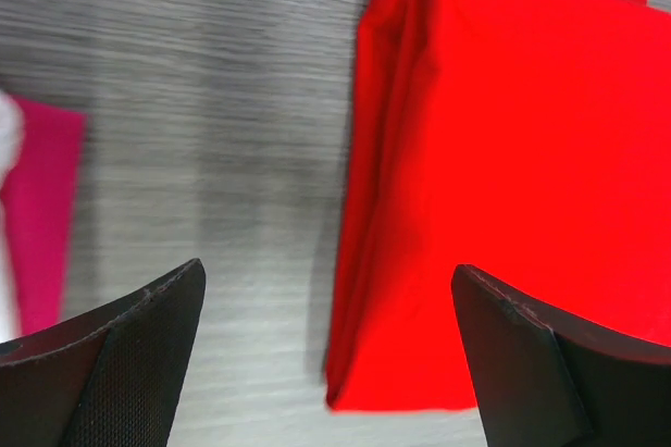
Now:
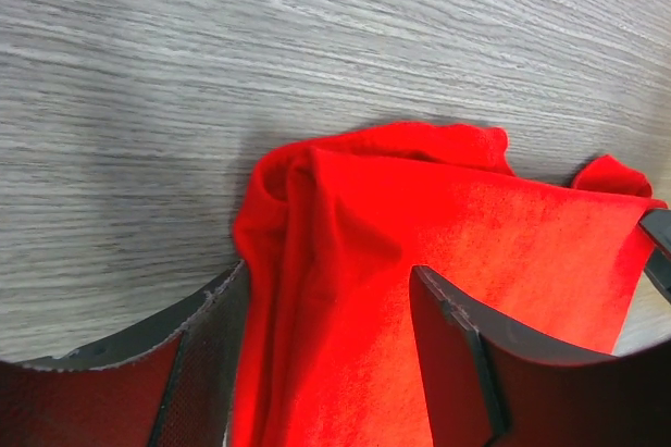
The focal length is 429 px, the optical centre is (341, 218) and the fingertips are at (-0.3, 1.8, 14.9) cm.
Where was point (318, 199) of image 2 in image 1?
out of view
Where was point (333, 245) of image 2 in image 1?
[442, 33]
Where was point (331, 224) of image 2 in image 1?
[442, 14]
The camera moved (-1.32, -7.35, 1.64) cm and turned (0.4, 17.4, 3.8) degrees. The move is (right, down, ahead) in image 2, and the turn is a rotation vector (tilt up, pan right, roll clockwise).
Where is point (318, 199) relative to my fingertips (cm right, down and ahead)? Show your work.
Match in image 1: out of view, so can't triangulate
Depth ~ 13.7 cm
Right of the camera = (x - centre x) * depth / focal length = (318 - 341) * 13.7 / 429 = -0.7 cm
Down from the camera = (y - centre y) * depth / focal length = (199 - 218) * 13.7 / 429 = -0.6 cm
From the fingertips = (right, down, depth) - fingertips = (-0.7, -0.6, 13.7) - (-0.3, 1.8, 14.9) = (-0.4, -2.4, -1.2) cm
Is that point where the fingertips would close? no
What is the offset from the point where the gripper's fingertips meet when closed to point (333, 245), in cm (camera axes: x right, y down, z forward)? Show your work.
Match in image 1: (442, 33)
Lens distortion: small
Without the rotation = (442, 33) rotated by (-0.4, -17.4, -3.8) degrees = (298, 38)
Parallax in y = 38 - 245 = -207 px
Pixels from centre = 38 - 218 = -180 px
Depth = (focal length * move down - pixels from centre * move ahead) / parallax = (429 * (-7.35) - (-180) * 1.64) / (-207) = (-3153.15 - (-295.2)) / (-207) = -2857.95 / (-207) = 13.8 cm
Right of the camera = (x - centre x) * depth / focal length = (333 - 341) * 13.8 / 429 = -0.3 cm
Down from the camera = (y - centre y) * depth / focal length = (245 - 218) * 13.8 / 429 = 0.9 cm
From the fingertips = (right, down, depth) - fingertips = (-0.3, 0.9, 13.8) - (-0.3, 1.8, 14.9) = (0.0, -0.9, -1.1) cm
Is that point where the fingertips would close? maybe
